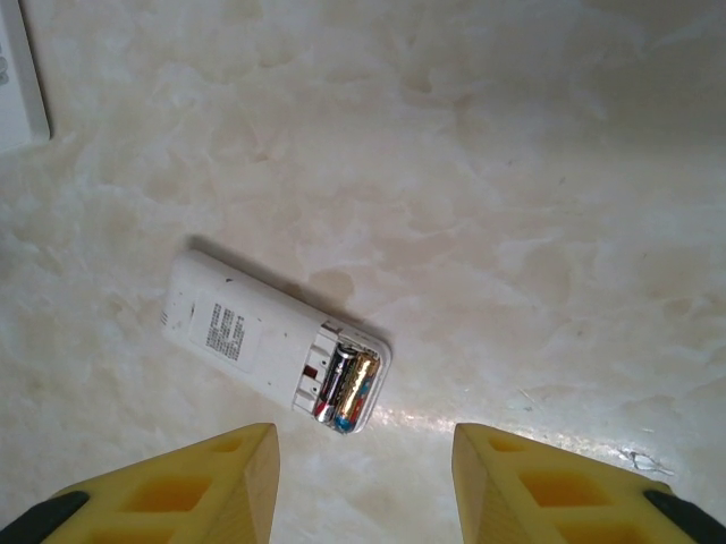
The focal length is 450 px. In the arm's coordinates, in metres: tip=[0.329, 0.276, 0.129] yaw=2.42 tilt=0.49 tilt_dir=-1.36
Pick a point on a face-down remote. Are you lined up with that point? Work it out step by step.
Face-down remote: at (244, 329)
Going straight down, the gripper lands at: (467, 314)
Gap right in the picture ≈ -0.107 m
Gap up in the picture ≈ -0.013 m
Picture right, in the arm's axes = (cos(yaw), sin(yaw)) = (cos(2.42), sin(2.42)) = (-0.751, 0.661)
Picture up, in the arm's axes = (-sin(yaw), cos(yaw)) = (-0.661, -0.751)
Move = gap right · picture right + gap up · picture up = -0.107 · (-0.751, 0.661) + (-0.013) · (-0.661, -0.751) = (0.089, -0.061) m
Target = tip + move = (0.329, 0.276) + (0.089, -0.061) = (0.418, 0.215) m
Length of the move = √(0.089² + (-0.061)²) = 0.108 m
Lined up (within 0.02 m)? 0.108 ≥ 0.02, so no
